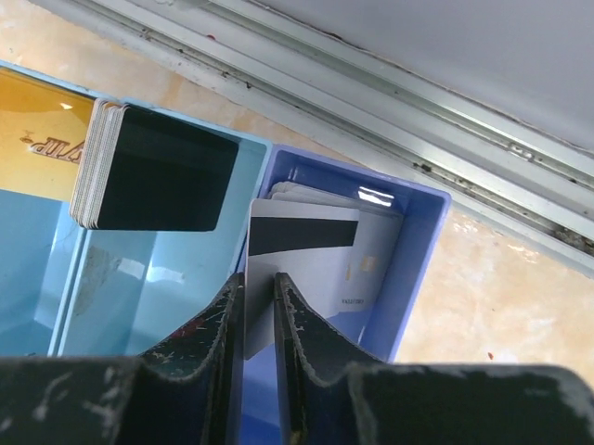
- I'd like to know the distance between pixel column 245, row 276 and pixel column 496, row 164. I need it in mm.
- ~208 mm
- At what distance from the camera does pixel column 488, row 381 appear (mm)?
- ~33 mm
- Give me the range from the camera to pixel column 444, row 269. I need it in mm.
- ~234 mm
- Can you tell how far pixel column 3, row 301 is from the camera (mm)?
- ~233 mm
- Can you tell how far pixel column 496, row 164 is from the camera (mm)?
- ~271 mm
- Find the distance between pixel column 203, row 229 and the camera. I need it in mm.
- ~235 mm
- Distance of pixel column 3, row 301 relative to pixel column 444, row 269 (mm)?
- ~265 mm
- Could you figure out which of pixel column 38, row 140 and pixel column 245, row 276 is farther away?
- Pixel column 38, row 140
